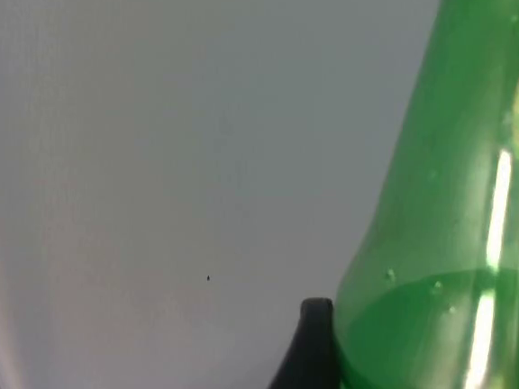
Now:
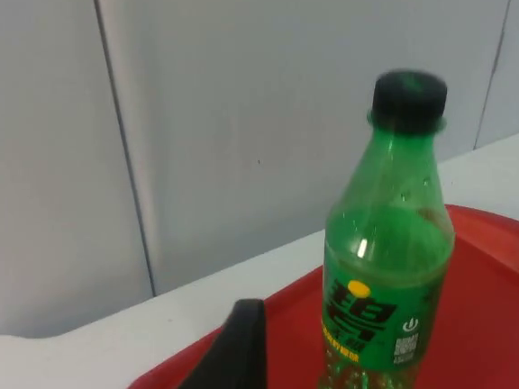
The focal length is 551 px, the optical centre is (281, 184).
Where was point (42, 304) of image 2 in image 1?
out of view
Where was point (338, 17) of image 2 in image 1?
[294, 44]
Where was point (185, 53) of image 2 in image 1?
[43, 93]
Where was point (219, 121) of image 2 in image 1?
[124, 211]
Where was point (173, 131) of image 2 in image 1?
[38, 232]
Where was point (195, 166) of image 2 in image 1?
[89, 293]
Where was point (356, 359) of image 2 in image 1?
on the gripper
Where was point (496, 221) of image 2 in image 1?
out of view
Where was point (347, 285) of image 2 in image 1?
out of view
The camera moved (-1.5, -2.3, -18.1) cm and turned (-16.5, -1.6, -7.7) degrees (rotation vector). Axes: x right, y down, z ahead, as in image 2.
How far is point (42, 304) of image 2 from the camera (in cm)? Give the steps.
Match in image 1: out of view, so can't triangulate
Depth: about 44.0 cm
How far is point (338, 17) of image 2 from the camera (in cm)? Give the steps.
Match in image 1: (294, 44)
Lens distortion: small
Corrected for the turn = (294, 44) rotated by (16.5, 1.6, 7.7) degrees = (345, -139)
Disparity in y = -139 - 17 = -156 px
Pixels from centre = -139 - 184 = -323 px
Depth = (focal length * move down - pixels from centre * move ahead) / disparity = (551 * (-2.3) - (-323) * (-18.1)) / (-156) = (-1267.3 - 5846.3) / (-156) = -7113.6 / (-156) = 45.6 cm
